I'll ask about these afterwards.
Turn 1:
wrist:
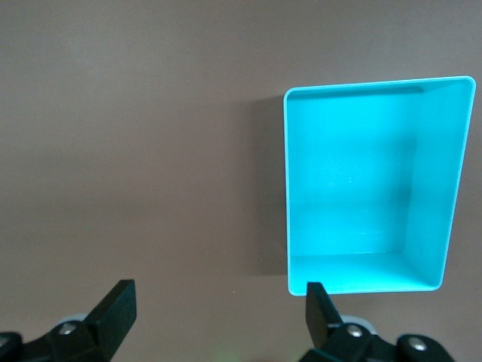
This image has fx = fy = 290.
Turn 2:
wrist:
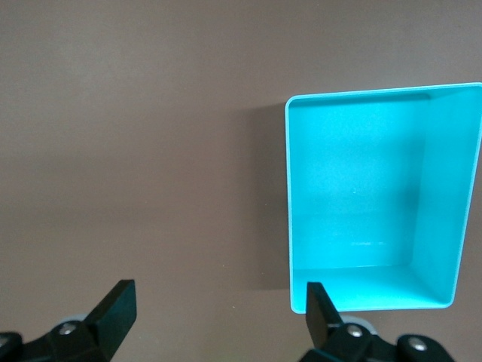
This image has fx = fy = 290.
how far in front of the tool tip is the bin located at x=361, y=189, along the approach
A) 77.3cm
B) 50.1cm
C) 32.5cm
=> C
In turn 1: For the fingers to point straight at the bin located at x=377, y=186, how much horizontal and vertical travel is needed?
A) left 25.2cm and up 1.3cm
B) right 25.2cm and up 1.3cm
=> B
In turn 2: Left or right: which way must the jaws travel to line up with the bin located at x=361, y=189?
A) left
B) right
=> B
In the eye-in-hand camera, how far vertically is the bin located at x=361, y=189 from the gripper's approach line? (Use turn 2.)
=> Up 1.1cm.
